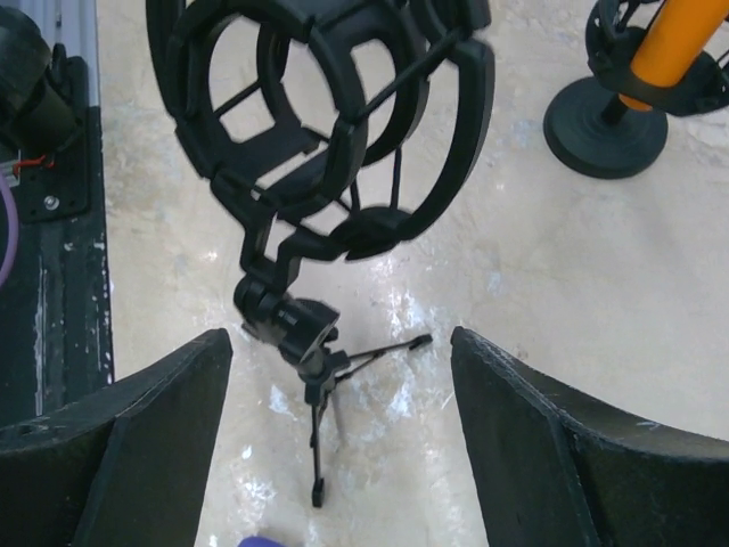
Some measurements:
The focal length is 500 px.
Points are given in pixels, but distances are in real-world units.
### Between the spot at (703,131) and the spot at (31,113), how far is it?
about 0.631 m

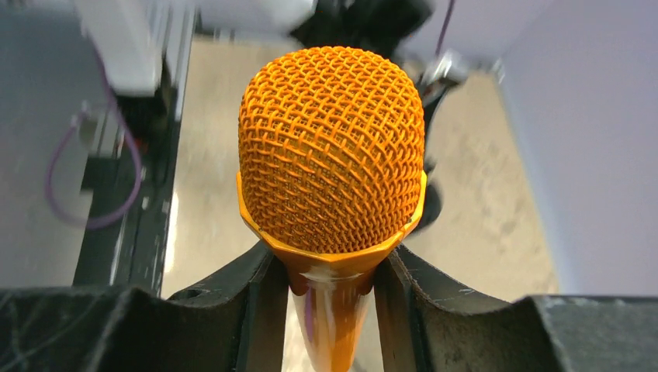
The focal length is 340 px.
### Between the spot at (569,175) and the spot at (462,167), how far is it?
about 0.208 m

